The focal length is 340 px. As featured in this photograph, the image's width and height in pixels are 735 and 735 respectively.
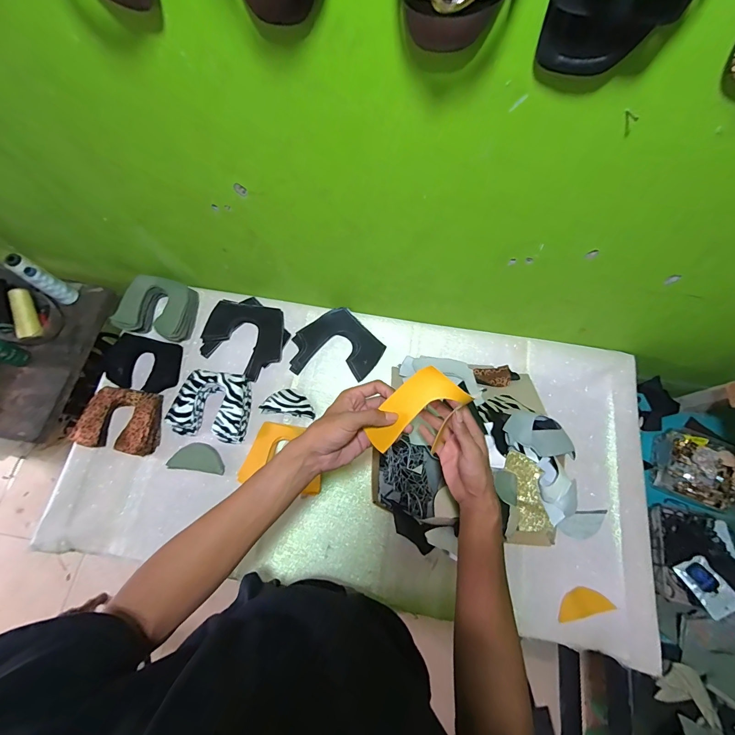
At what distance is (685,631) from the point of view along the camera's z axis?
70.6 cm

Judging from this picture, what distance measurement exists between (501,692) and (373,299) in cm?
65.3

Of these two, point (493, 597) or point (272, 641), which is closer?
point (272, 641)

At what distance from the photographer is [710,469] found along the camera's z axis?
2.614 ft

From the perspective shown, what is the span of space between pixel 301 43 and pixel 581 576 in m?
0.93

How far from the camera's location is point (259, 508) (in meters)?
0.39

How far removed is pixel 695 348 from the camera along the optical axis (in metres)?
0.73

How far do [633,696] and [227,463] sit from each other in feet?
3.09

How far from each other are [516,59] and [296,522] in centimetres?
75.9

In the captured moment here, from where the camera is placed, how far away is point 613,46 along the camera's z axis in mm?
281

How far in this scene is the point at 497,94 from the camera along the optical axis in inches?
13.62

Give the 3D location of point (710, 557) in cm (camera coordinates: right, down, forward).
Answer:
(72.8, 40.3, 72.9)

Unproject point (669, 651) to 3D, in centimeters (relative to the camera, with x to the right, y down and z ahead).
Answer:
(62.8, 59.1, 71.4)

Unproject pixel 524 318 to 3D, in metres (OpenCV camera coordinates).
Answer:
(0.332, -0.103, 0.727)

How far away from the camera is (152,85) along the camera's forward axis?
0.41 metres

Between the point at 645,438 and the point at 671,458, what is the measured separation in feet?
0.25

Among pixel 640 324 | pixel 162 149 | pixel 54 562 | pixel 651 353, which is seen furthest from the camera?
pixel 54 562

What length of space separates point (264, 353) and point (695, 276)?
2.662 ft

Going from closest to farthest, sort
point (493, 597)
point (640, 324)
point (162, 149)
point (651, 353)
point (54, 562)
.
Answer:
point (493, 597), point (162, 149), point (640, 324), point (651, 353), point (54, 562)

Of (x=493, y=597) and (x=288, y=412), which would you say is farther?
(x=288, y=412)

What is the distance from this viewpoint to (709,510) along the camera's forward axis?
2.542ft

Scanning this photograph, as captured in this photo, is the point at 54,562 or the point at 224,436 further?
the point at 54,562

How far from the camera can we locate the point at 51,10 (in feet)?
1.12
